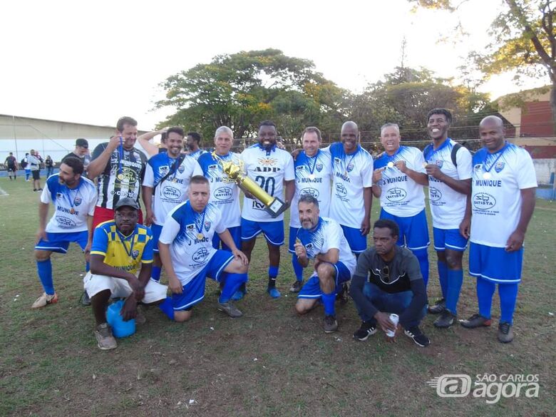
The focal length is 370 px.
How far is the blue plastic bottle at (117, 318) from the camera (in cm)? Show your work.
Endpoints: (113, 302), (129, 336)
Real size ≈ 38.7 cm
Size in pixels = √((129 − 113)² + (336 − 302)²) = 38 px
Depth = focal length × real size / size in pixels = 370 × 38.7 / 38 = 376.8 cm
